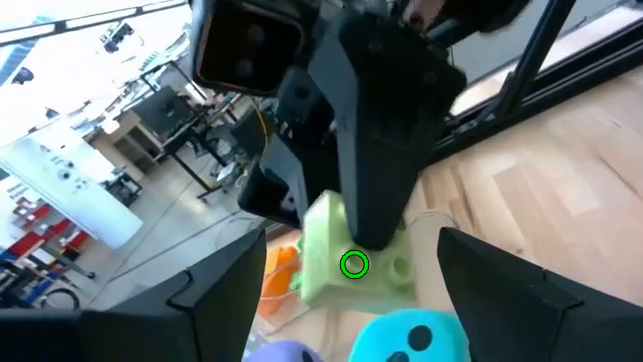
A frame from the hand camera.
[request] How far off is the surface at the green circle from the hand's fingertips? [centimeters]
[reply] 1.9
